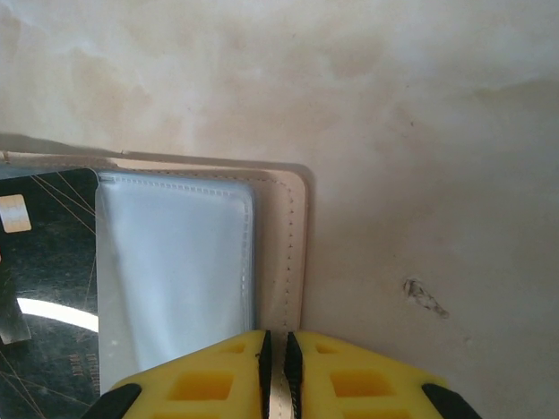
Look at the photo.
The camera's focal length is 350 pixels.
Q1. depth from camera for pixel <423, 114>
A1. 0.074 m

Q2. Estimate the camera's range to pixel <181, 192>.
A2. 0.096 m

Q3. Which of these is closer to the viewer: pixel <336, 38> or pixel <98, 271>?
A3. pixel <336, 38>

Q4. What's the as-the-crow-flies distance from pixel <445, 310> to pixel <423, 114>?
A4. 0.044 m

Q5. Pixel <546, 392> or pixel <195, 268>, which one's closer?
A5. pixel <546, 392>

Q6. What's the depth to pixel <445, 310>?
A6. 0.079 m

